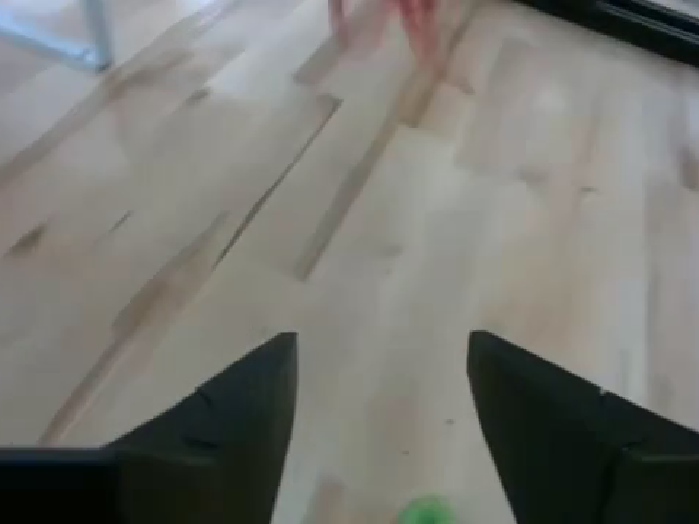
(1) Checking: how far is the spot at <54, 192> from my camera right now? No need to be exact.
Solution: 242 millimetres
(2) Guess how far the spot at <648, 90> is from the lens. No need to be exact.
Solution: 433 millimetres
(3) If you stretched a string from the spot at <648, 90> straight to the spot at <385, 339>, how long would it be? No need to be exact.
Solution: 383 millimetres
(4) how far away is the spot at <156, 309> from the camera in this shot
No need to be exact.
Solution: 212 millimetres
(5) Which sits in front relative to the camera, the spot at <293, 179> or the spot at <385, 339>?
Solution: the spot at <385, 339>
(6) I'd like the distance from the camera to the spot at <391, 122>. No need to be exact.
Solution: 331 millimetres
